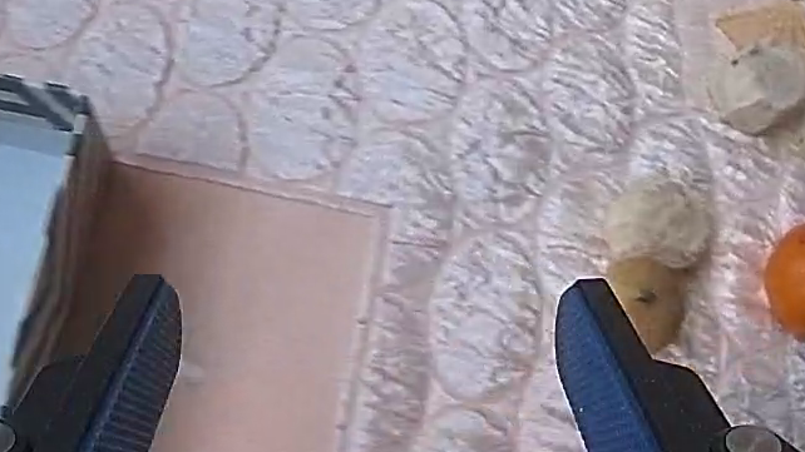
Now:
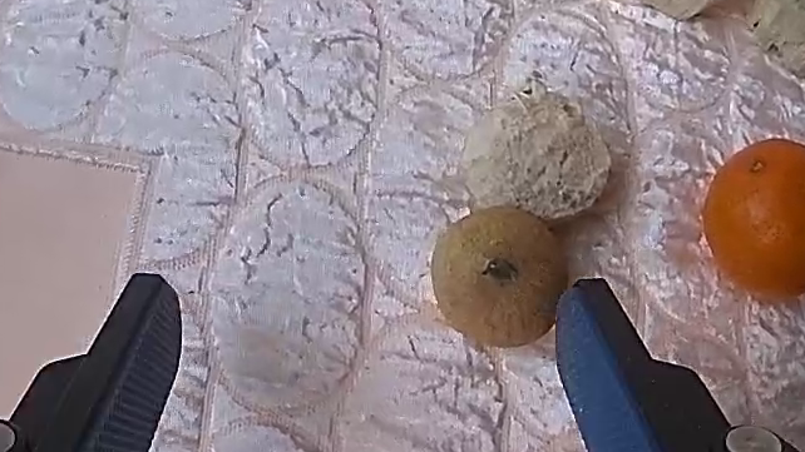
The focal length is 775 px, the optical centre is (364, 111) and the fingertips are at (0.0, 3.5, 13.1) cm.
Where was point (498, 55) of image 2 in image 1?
[626, 153]
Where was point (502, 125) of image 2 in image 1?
[641, 201]
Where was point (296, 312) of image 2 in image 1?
[494, 328]
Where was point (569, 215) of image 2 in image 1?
[683, 266]
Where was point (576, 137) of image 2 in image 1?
[687, 212]
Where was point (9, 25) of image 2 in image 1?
[260, 94]
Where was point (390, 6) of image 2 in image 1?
[554, 111]
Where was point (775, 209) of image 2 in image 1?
out of view
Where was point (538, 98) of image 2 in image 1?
[664, 184]
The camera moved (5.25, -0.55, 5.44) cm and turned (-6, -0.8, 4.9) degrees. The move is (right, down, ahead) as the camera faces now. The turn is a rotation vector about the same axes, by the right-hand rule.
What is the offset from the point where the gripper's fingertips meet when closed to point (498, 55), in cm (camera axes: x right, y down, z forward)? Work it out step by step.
Match in image 1: (626, 153)
Lens distortion: too large to triangulate
Estimated depth ≈ 16.6 cm
Right of the camera = (x − centre x) × depth ÷ focal length = (498 − 364) × 16.6 ÷ 775 = 2.9 cm
Down from the camera = (y − centre y) × depth ÷ focal length = (55 − 111) × 16.6 ÷ 775 = -1.2 cm
Offset = (right, down, depth) − fingertips = (2.9, -1.2, 16.6) − (0.0, 3.5, 13.1) = (2.9, -4.7, 3.5) cm
Is that point where the fingertips would close? no
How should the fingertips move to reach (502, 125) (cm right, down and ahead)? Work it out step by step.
Match in image 1: (641, 201)
Lens distortion: too large to triangulate
Estimated depth ≈ 14.4 cm
Right of the camera = (x − centre x) × depth ÷ focal length = (502 − 364) × 14.4 ÷ 775 = 2.6 cm
Down from the camera = (y − centre y) × depth ÷ focal length = (125 − 111) × 14.4 ÷ 775 = 0.3 cm
Offset = (right, down, depth) − fingertips = (2.6, 0.3, 14.4) − (0.0, 3.5, 13.1) = (2.6, -3.2, 1.3) cm
Is that point where the fingertips would close? no
